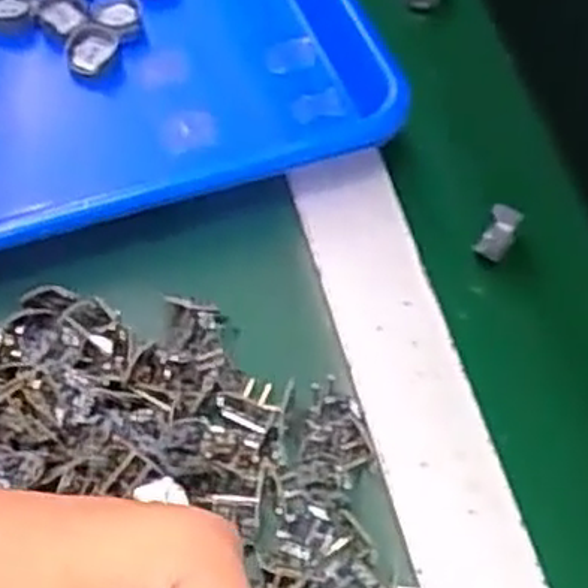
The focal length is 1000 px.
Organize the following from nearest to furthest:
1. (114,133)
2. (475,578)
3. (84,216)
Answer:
(475,578)
(84,216)
(114,133)

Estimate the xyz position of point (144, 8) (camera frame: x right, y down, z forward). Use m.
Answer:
(-0.080, -0.150, 0.534)

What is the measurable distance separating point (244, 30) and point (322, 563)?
29.2cm

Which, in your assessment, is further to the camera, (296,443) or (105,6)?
(105,6)

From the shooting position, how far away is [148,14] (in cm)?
53.6

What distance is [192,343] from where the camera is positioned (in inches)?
17.23

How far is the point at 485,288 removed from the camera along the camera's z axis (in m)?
0.504

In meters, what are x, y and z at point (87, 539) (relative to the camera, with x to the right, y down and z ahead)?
(-0.048, 0.057, 0.227)

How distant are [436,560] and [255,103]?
0.810ft

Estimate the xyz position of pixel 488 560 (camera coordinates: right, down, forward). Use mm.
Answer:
(77, 107, 397)

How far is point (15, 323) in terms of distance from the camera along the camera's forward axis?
0.424 m

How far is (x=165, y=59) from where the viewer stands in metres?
0.527

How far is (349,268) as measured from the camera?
47.1 cm

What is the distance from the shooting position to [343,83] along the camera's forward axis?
20.72 inches

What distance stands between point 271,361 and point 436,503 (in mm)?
94

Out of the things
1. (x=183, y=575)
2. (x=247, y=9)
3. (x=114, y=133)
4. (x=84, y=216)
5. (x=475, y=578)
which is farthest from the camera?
(x=247, y=9)

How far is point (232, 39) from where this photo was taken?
538 mm

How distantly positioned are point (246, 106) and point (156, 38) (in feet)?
0.216

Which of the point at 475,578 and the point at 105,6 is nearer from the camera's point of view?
the point at 475,578

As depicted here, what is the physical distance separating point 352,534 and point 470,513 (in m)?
0.051

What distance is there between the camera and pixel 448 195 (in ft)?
1.675

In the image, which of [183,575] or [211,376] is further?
[211,376]

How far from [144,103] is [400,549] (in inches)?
10.07
